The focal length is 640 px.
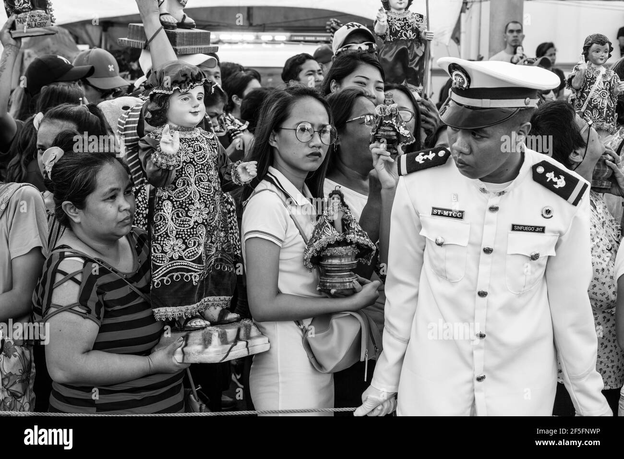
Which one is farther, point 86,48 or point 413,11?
point 86,48

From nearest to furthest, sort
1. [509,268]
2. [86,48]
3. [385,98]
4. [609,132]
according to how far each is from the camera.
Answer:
[509,268] < [385,98] < [609,132] < [86,48]

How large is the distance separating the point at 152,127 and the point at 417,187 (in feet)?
3.45

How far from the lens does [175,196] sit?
95.8 inches

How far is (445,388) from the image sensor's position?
2.12m

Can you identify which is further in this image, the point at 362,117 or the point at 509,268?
the point at 362,117

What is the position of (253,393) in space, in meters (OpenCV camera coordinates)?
(-0.23, 0.65, 2.53)

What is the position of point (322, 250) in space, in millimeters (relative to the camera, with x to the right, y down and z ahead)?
(39, 80, 2441)

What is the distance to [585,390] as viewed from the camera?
2133 mm

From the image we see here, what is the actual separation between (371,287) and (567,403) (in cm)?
109

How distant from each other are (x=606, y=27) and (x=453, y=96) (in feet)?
28.9

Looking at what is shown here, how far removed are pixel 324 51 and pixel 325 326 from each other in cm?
398

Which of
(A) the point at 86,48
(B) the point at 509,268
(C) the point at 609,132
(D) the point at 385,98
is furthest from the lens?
(A) the point at 86,48

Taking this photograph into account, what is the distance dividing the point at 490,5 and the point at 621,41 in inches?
120

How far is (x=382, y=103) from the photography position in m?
3.23

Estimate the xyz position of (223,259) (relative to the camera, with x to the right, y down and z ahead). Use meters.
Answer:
(-0.35, 0.12, 2.55)

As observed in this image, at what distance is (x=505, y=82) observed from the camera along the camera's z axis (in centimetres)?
204

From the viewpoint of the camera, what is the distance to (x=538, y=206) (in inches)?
83.5

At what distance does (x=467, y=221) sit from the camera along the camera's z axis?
2.13 meters

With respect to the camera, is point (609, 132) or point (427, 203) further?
point (609, 132)

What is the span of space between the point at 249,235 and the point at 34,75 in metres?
2.60

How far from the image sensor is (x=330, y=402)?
100 inches

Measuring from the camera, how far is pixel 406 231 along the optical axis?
2.22 meters
